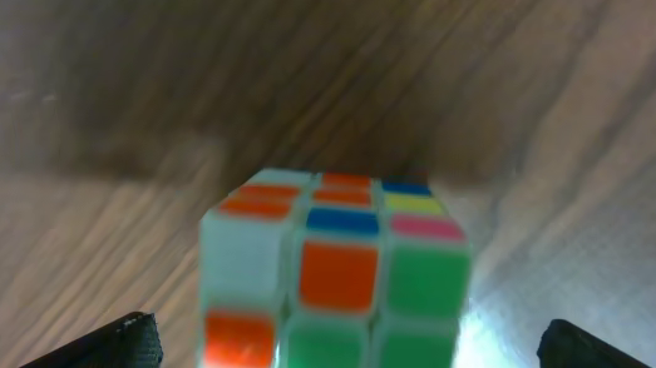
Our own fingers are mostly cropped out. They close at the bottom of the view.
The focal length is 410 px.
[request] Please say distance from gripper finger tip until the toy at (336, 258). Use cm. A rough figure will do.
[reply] 3 cm away.
